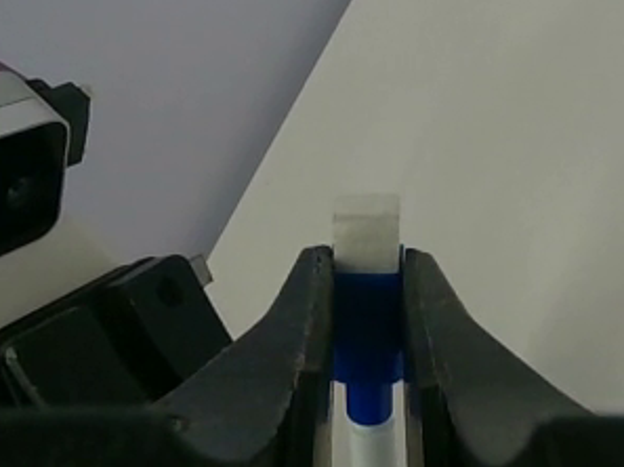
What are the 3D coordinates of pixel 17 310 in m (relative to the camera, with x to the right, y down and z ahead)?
(-0.074, 0.019, 0.216)

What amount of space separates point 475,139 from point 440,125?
0.044 metres

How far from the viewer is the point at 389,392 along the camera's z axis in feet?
0.496

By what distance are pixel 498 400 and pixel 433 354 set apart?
0.051 feet

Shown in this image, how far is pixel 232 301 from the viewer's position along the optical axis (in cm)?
70.3

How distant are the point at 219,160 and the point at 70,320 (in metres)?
0.599

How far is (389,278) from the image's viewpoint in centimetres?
13.7

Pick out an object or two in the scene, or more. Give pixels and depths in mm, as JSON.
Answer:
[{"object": "blue cap", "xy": [366, 325], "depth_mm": 141}]

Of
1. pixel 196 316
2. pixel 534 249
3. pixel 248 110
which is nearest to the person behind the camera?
pixel 196 316

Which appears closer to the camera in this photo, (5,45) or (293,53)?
(5,45)

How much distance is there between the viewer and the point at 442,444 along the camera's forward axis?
0.066 m

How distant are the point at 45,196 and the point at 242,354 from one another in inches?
5.31

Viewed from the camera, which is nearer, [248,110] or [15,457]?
[15,457]

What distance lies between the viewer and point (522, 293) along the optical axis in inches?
18.01

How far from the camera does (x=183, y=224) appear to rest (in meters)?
0.792

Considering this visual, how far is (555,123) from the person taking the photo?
49.2 centimetres

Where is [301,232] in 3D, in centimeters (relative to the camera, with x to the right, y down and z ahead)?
(-0.7, -0.2, 66.4)

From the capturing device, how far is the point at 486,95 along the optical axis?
55.6cm
